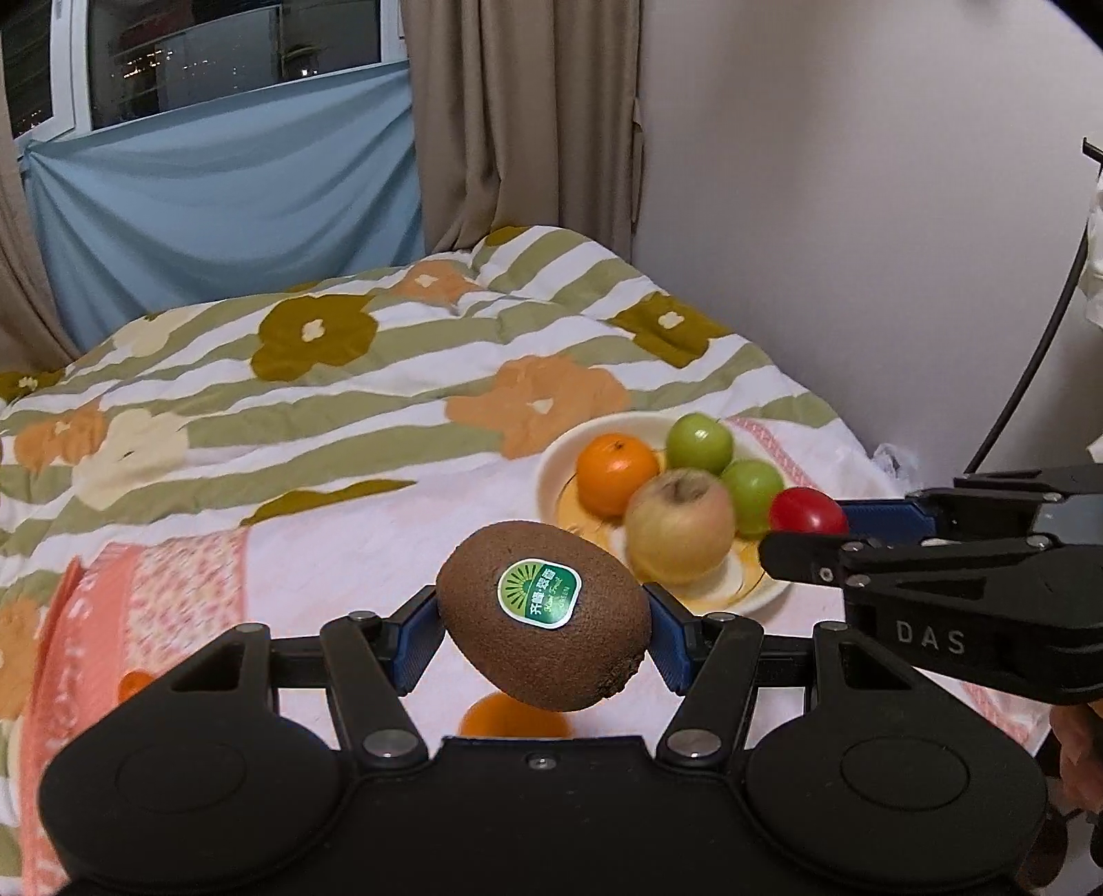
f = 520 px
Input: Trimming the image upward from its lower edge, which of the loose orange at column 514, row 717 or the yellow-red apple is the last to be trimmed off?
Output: The yellow-red apple
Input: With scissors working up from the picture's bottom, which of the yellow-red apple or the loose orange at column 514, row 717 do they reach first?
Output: The loose orange
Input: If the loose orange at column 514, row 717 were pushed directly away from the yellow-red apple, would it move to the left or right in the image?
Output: Left
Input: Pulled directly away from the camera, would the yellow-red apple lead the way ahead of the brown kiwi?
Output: Yes
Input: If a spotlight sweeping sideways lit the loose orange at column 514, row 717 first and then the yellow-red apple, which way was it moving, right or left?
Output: Right
